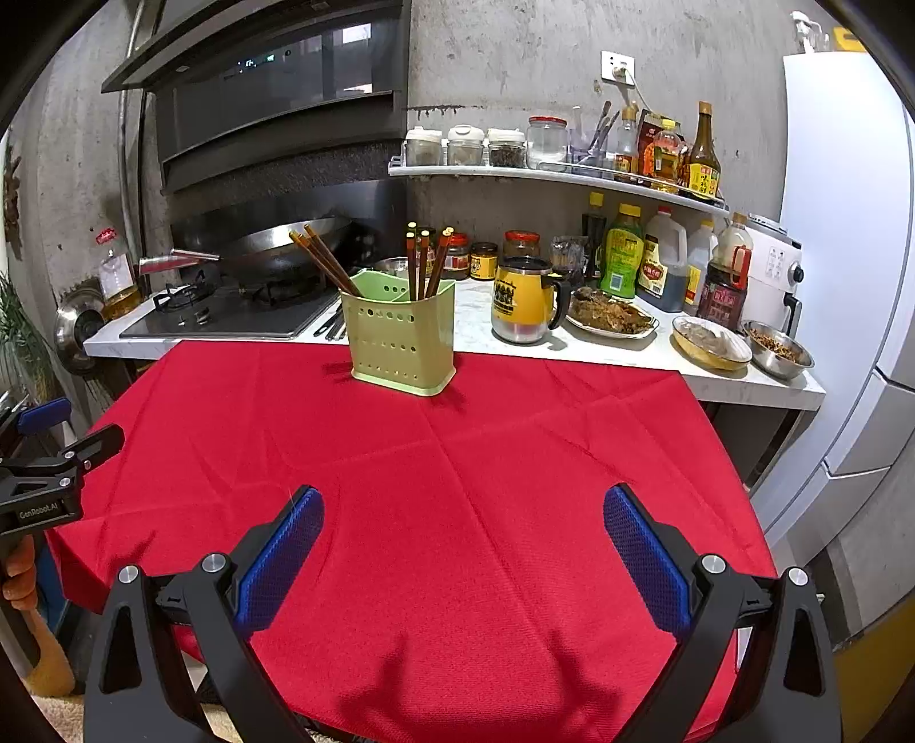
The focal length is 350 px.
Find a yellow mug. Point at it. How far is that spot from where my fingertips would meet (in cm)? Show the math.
Where the fingertips would meet: at (464, 487), depth ≈ 12.9 cm
Yellow mug: at (525, 287), depth ≈ 52.0 cm
Ahead = object depth − fingertip depth = 52.0 − 12.9 = 39.1 cm
Right of the fingertips ≈ 9.7 cm
Down from the fingertips ≈ -19.4 cm
Straight-line distance = √(ahead² + right² + down²) = √(39.1² + 9.7² + (-19.4)²) = 44.7 cm
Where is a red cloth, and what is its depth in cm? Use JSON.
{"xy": [465, 599], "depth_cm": 24.5}
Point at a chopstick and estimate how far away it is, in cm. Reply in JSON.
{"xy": [411, 262], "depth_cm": 32.3}
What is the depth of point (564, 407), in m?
0.45
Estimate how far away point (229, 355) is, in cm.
54.3
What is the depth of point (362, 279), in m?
0.47
